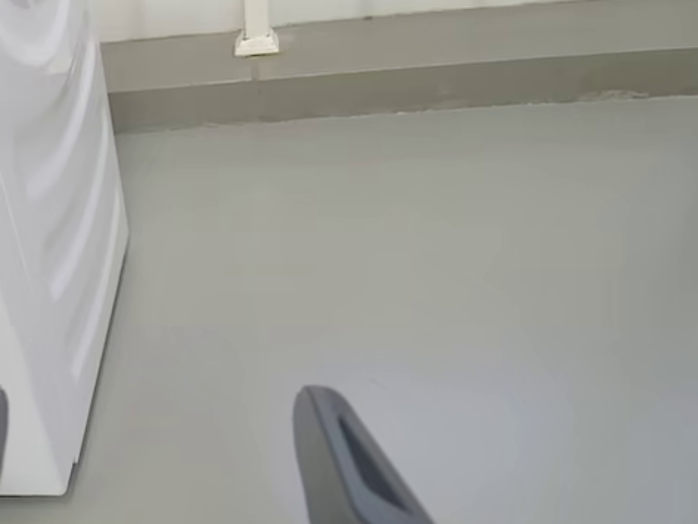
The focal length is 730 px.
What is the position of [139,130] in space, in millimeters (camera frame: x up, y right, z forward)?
(217, -335, 1160)

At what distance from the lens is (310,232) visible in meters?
0.942

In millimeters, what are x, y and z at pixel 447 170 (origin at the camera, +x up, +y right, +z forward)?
(124, 127, 1082)

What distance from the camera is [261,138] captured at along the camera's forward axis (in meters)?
1.172

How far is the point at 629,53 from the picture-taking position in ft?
3.955

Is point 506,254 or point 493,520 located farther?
point 506,254

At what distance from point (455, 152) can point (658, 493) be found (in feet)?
1.928

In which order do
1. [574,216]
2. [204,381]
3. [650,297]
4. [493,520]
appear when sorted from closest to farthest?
[493,520] < [204,381] < [650,297] < [574,216]

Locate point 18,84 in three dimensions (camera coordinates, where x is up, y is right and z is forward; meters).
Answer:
(0.125, -0.222, 0.466)

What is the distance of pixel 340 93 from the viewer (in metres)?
1.179

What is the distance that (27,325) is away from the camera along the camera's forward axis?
1.559 ft

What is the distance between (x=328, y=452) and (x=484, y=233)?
0.871m

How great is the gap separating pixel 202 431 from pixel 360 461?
23.61 inches

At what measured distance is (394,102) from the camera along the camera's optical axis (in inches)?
47.10

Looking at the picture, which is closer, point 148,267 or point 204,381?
point 204,381

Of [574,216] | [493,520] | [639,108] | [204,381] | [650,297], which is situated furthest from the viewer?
[639,108]

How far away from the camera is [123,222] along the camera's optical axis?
0.845 m

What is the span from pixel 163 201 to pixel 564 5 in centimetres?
79.9

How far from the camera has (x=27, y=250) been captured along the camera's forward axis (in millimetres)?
481

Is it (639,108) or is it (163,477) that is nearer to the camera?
(163,477)

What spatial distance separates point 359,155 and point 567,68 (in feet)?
1.088

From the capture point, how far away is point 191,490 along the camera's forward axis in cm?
60.4

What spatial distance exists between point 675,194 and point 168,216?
2.035ft
